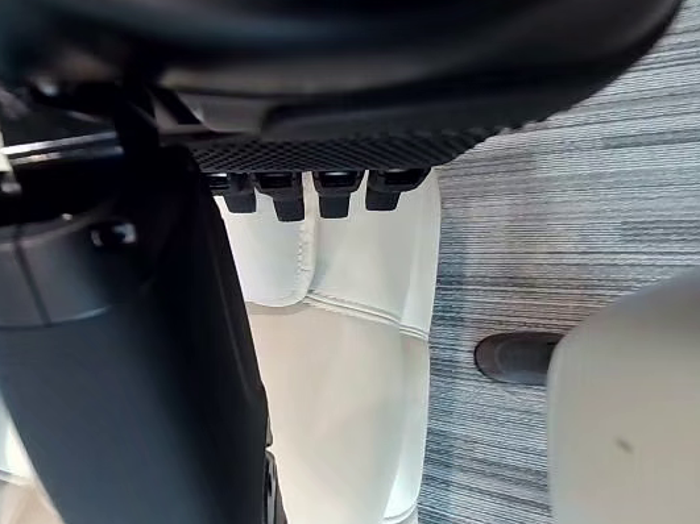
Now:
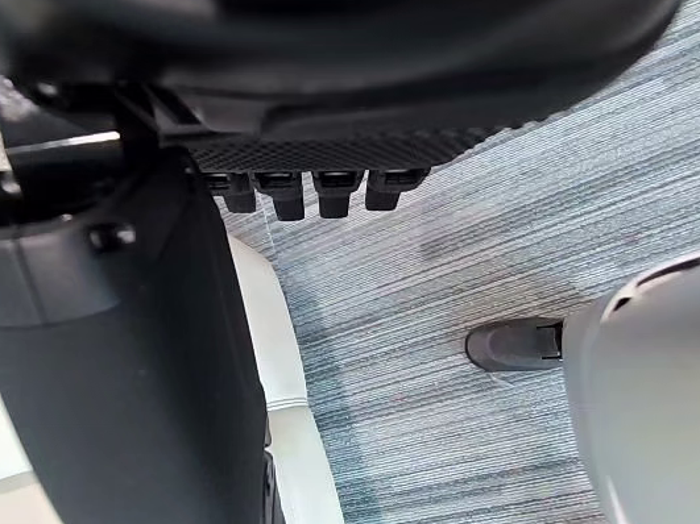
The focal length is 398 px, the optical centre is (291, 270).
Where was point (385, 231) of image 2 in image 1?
[600, 185]
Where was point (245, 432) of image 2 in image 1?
on the gripper
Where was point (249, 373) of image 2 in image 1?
on the gripper
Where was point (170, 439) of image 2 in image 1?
on the gripper
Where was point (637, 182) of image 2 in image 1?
out of view
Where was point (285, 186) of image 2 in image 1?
on the gripper
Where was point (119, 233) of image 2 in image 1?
on the gripper
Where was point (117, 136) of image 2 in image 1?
on the gripper
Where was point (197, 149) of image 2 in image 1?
on the gripper
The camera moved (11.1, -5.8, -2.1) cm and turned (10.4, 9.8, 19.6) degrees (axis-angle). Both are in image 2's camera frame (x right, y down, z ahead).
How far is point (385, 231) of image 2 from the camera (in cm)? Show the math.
Match in image 1: (600, 185)
Lens distortion: small
Corrected for the turn = (600, 185) rotated by (-10.4, -9.8, -19.6) degrees = (467, 188)
Disparity in x = 467 - 385 = 82 px
Pixels from centre = 467 - 291 = 176 px
Depth = (focal length * move right - pixels from centre * move ahead) / disparity = (398 * 11.1 - 176 * (-2.1)) / 82 = (4417.8 - (-369.6)) / 82 = 4787.4 / 82 = 58.4 cm
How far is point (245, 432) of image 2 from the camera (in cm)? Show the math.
Match in image 1: it moves with the camera, so can't triangulate
Depth ~ 7.6 cm
